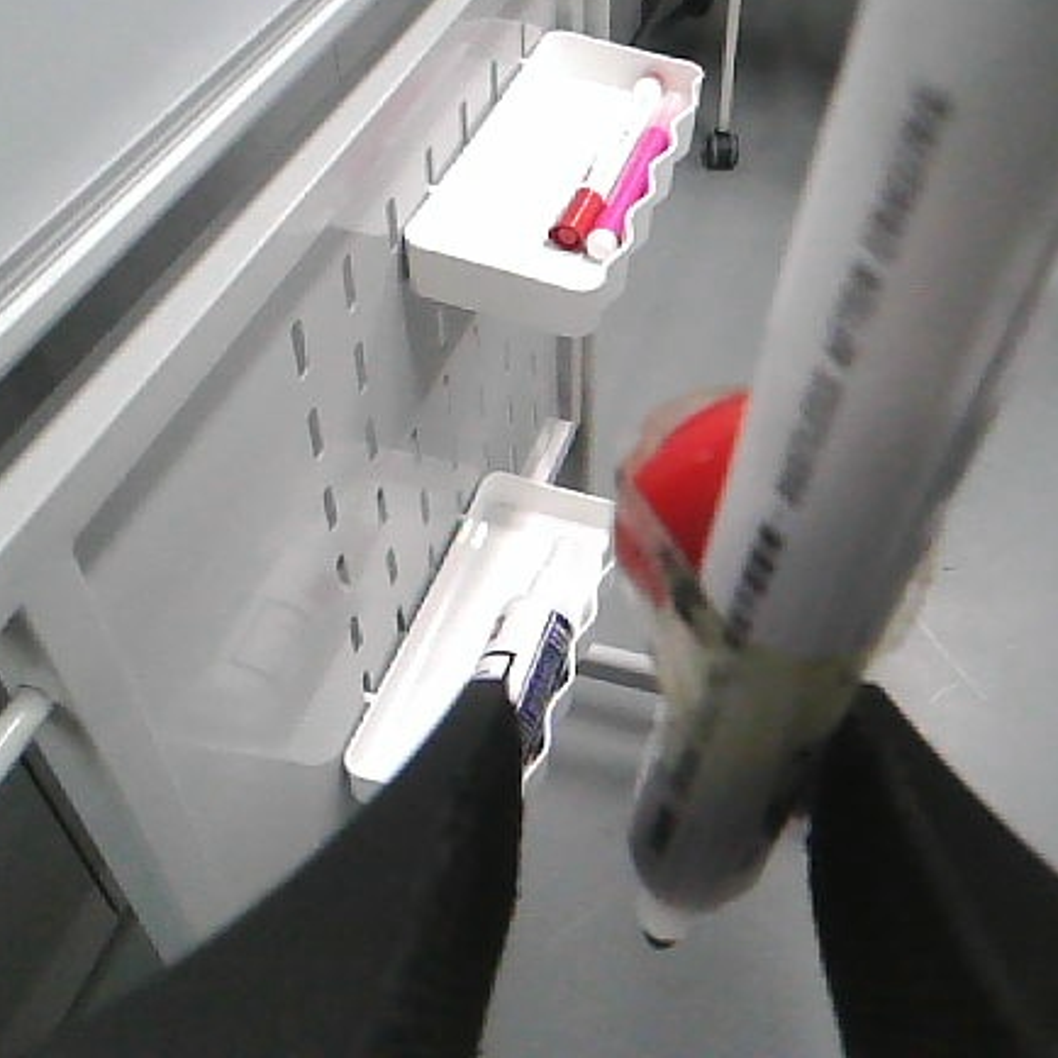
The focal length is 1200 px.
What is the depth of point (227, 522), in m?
0.392
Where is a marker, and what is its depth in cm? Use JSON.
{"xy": [586, 205], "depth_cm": 52.8}
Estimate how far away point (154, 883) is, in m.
0.381
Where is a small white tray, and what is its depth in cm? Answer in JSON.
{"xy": [483, 254], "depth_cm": 49.0}
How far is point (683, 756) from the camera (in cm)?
10.0
